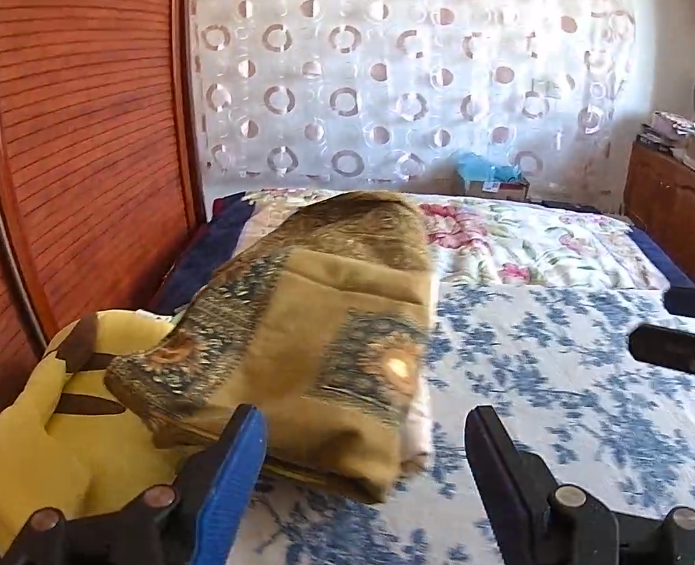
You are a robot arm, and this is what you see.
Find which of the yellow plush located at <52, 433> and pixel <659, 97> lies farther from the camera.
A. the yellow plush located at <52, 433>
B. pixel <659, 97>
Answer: B
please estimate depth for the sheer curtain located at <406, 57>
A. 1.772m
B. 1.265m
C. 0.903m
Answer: A
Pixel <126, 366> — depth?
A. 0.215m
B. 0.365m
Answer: A
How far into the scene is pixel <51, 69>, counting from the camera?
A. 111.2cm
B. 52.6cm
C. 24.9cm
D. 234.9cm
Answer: B
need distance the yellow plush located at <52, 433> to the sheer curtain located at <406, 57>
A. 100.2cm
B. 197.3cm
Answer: B
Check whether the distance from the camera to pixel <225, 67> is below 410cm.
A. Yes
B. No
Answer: A
